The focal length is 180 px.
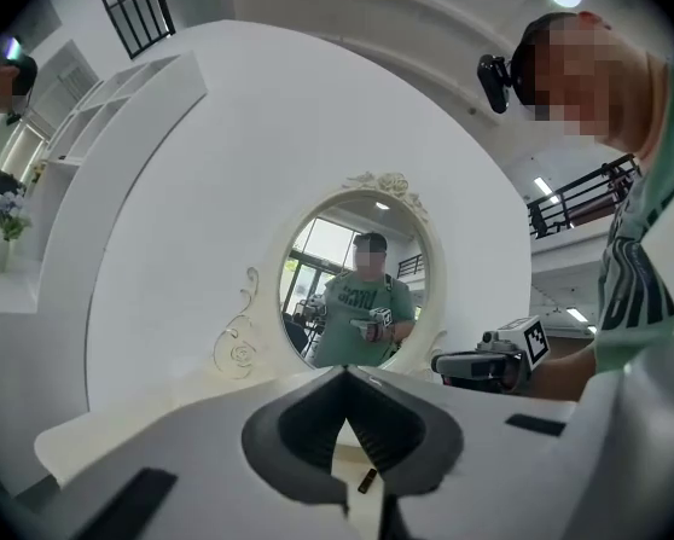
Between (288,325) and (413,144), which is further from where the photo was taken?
(413,144)

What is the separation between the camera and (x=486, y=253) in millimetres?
625

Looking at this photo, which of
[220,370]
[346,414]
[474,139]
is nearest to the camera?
[346,414]

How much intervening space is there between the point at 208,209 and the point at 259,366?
1.577ft

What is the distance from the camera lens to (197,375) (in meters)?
0.386

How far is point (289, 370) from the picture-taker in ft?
1.419

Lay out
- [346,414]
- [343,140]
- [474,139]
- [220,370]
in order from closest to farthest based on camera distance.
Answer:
1. [346,414]
2. [220,370]
3. [343,140]
4. [474,139]

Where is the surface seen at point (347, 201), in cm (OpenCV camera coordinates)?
(3.2, -21.9, 56.0)

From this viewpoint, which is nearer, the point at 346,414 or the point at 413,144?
the point at 346,414

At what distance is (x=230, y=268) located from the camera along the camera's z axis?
0.451 m

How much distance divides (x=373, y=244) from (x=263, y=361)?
18.50 inches

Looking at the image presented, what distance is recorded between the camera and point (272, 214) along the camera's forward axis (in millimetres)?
493

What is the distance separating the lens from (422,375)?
18.48 inches

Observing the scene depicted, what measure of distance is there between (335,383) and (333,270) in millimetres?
455

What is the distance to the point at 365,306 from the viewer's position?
1.730ft

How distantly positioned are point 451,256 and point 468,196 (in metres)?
0.324

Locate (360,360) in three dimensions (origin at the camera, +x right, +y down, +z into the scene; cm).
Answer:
(6.9, 26.7, 49.7)

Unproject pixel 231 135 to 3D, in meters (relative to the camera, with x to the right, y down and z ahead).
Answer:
(-0.390, -0.502, 0.540)

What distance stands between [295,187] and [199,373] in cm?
60.1

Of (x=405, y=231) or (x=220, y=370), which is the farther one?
(x=405, y=231)

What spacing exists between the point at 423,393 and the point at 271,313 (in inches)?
17.25

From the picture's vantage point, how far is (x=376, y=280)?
0.553 metres

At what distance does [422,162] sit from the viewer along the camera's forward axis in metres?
0.630
